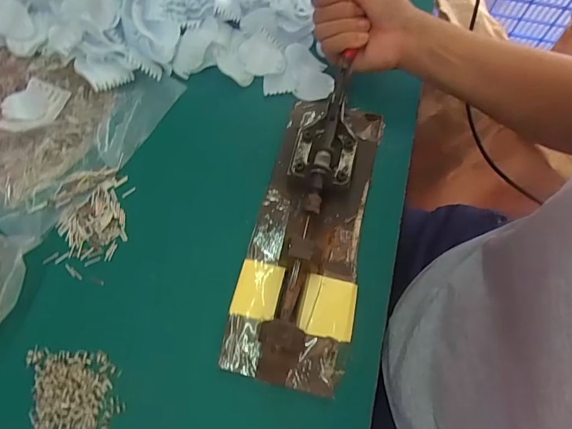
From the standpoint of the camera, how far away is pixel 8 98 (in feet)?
1.372

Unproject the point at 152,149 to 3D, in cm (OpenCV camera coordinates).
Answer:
(-14.1, -6.9, 42.4)

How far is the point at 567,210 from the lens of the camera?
23.6cm

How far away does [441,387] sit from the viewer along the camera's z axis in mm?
380

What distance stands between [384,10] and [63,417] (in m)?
0.456

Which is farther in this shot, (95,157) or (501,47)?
(95,157)

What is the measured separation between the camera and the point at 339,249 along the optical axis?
0.378m

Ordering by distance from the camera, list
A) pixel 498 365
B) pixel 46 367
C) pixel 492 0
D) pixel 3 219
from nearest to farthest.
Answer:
pixel 498 365
pixel 46 367
pixel 3 219
pixel 492 0

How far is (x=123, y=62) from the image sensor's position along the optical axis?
432mm

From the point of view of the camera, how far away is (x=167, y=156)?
42.2 cm

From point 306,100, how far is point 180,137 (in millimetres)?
142

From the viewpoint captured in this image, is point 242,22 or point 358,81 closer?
point 358,81

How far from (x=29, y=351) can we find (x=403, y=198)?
0.373m

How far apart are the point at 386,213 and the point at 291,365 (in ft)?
0.556

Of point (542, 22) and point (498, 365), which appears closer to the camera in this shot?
point (498, 365)

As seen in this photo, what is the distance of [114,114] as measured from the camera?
427mm

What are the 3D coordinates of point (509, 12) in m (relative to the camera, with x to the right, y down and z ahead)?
(0.675, -0.609, 1.206)

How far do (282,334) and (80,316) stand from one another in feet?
0.641

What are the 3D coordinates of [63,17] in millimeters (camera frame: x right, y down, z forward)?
(-234, -208, 422)

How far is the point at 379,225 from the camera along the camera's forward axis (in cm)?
39.2

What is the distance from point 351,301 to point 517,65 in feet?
0.884

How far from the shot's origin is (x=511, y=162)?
0.666 metres

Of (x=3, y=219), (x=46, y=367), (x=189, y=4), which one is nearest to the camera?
(x=46, y=367)
